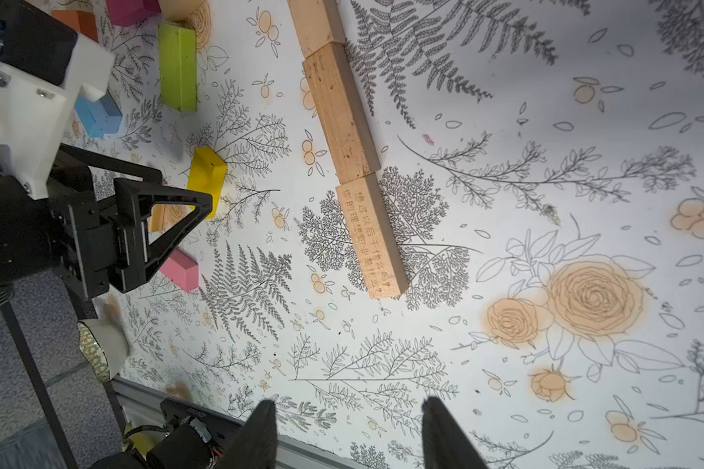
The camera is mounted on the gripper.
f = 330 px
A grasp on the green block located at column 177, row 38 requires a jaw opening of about 3.2 cm.
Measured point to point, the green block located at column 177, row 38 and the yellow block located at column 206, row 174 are 10.2 cm apart.
